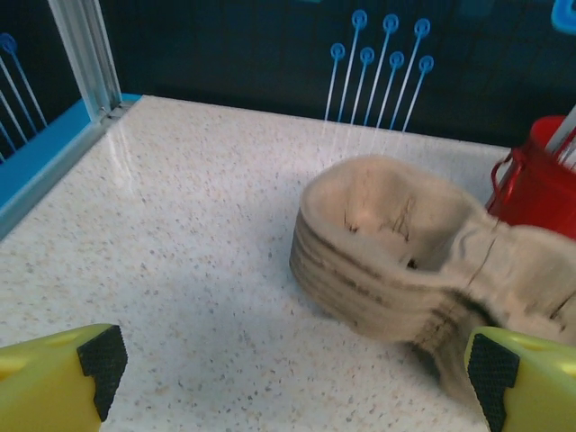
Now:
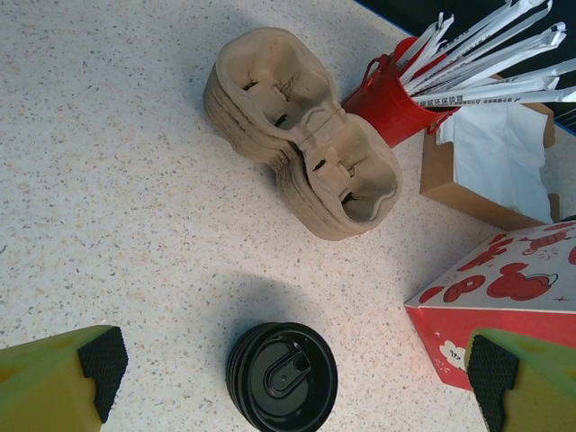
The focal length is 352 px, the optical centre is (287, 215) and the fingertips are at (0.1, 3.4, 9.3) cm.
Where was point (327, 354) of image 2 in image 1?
out of view
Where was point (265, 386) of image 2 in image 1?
out of view
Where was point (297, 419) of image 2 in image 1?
out of view
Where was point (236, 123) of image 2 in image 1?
[350, 286]
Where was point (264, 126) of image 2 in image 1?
[400, 274]
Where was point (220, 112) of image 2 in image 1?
[322, 276]
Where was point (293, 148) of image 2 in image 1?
[458, 302]
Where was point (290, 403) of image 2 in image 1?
out of view
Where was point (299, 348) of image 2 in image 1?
out of view
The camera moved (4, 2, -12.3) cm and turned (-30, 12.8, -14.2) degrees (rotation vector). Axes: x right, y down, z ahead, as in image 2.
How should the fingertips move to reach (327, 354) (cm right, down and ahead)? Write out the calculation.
Match in image 1: out of view, so can't triangulate
Estimated depth ≈ 31.2 cm
Right of the camera = (x - centre x) × depth / focal length = (327 - 287) × 31.2 / 352 = 3.5 cm
Down from the camera = (y - centre y) × depth / focal length = (354 - 215) × 31.2 / 352 = 12.3 cm
From the fingertips = (right, down, depth) - fingertips = (3.5, 12.3, 31.2) - (0.1, 3.4, 9.3) = (3.4, 8.9, 21.9) cm
Between the fingers? no
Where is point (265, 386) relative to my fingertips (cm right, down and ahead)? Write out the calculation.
Match in image 1: out of view, so can't triangulate
Estimated depth ≈ 29.7 cm
Right of the camera ≈ -1.9 cm
Down from the camera ≈ 14.6 cm
From the fingertips = (right, down, depth) - fingertips = (-1.9, 14.6, 29.7) - (0.1, 3.4, 9.3) = (-2.0, 11.2, 20.4) cm
Between the fingers? no
